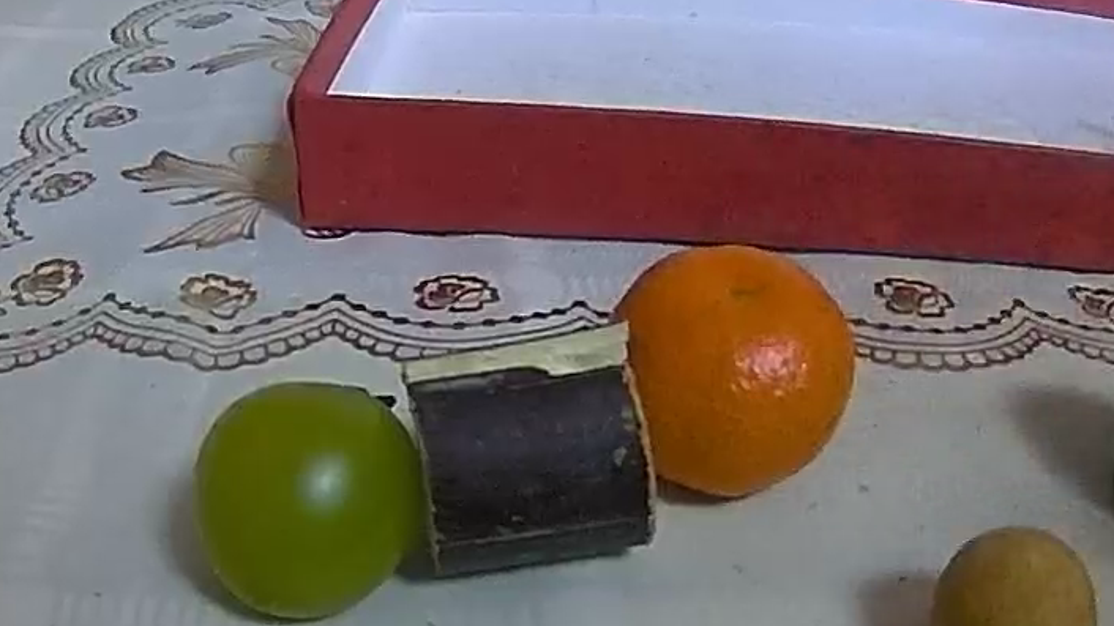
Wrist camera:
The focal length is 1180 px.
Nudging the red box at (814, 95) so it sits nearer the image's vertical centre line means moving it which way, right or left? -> Left.
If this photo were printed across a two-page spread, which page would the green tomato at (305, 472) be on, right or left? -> Left.
